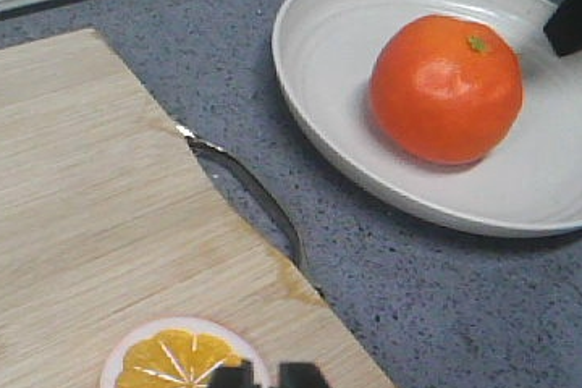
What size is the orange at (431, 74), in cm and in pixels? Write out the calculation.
True size ≈ 7.0 cm
Edges: (393, 36), (498, 141)
Size in the image = √((498 − 393)² + (141 − 36)²) = 148 px
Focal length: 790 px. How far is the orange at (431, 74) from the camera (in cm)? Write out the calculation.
Depth = focal length × true size / size in the image = 790 × 7.0 / 148 = 37.4 cm
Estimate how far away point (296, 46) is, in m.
0.404
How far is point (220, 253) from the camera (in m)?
0.311
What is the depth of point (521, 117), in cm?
43.0
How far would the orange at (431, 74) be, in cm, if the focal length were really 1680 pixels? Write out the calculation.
Depth = focal length × true size / size in the image = 1680 × 7.0 / 148 = 79.5 cm
